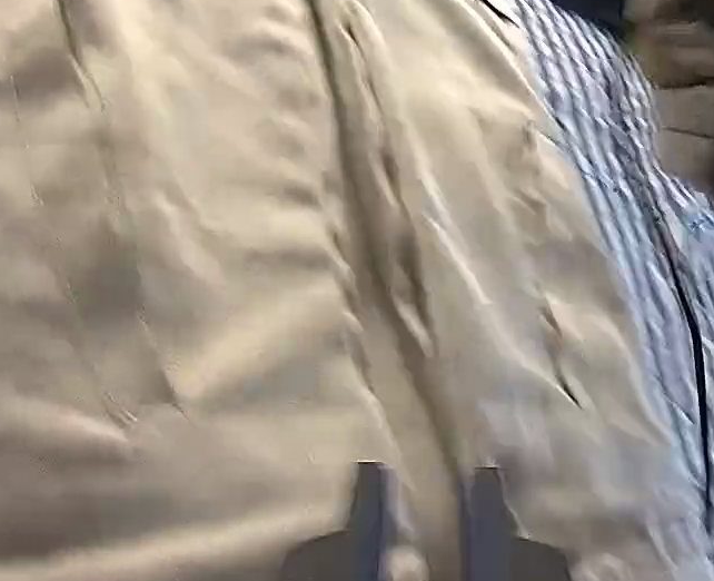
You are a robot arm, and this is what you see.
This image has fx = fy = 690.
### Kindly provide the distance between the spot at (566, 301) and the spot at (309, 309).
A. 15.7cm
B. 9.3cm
A

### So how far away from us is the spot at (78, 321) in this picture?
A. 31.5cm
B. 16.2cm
B

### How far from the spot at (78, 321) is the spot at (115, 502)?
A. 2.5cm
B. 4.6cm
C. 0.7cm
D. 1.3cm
B

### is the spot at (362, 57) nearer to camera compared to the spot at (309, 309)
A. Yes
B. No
B

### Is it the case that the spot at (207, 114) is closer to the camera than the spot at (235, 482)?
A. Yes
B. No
B

